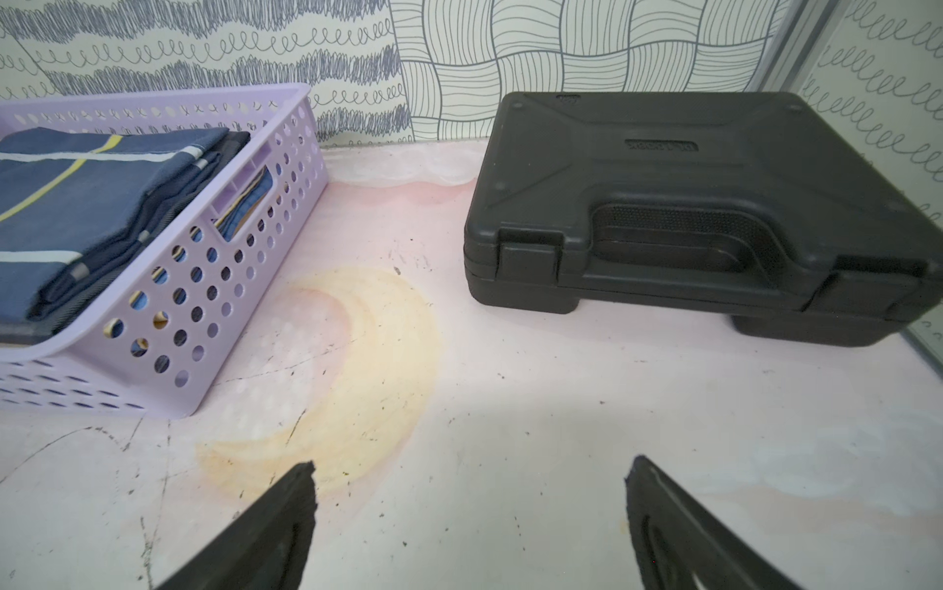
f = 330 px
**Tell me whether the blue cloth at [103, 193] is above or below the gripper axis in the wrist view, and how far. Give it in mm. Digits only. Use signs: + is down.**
-42

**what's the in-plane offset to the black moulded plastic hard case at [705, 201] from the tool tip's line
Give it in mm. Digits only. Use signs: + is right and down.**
+134, -46

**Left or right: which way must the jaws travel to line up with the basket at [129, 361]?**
left

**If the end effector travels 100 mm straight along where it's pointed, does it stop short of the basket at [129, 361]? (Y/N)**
N

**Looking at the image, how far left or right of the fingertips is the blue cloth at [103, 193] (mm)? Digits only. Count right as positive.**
-252

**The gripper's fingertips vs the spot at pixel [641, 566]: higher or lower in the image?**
higher

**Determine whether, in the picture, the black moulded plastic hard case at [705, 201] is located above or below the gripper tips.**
above

